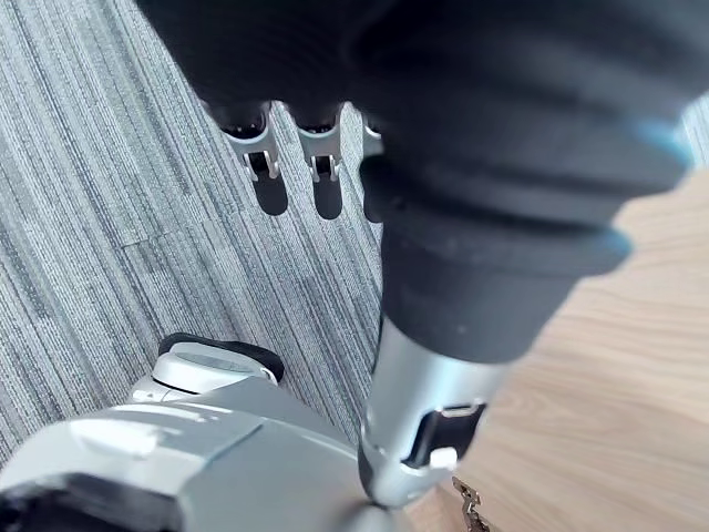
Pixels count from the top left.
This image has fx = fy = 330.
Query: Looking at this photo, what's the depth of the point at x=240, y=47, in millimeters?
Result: 67 millimeters
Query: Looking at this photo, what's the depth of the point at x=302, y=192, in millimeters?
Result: 642 millimeters
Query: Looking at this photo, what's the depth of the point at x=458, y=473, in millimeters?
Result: 553 millimeters
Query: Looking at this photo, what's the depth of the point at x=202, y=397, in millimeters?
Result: 184 millimeters
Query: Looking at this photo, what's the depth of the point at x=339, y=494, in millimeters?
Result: 97 millimeters
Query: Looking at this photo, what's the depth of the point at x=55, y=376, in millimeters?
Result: 460 millimeters
